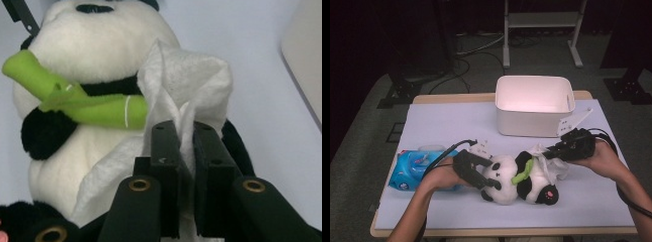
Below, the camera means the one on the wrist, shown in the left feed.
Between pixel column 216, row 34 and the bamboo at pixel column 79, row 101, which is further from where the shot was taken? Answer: pixel column 216, row 34
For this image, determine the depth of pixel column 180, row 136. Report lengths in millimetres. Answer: 103 millimetres
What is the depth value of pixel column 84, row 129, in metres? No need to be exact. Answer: 0.16 metres
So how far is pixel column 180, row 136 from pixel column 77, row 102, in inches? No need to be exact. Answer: 3 inches
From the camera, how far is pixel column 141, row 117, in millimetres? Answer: 131 millimetres
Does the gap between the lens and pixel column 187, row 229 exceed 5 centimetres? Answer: yes
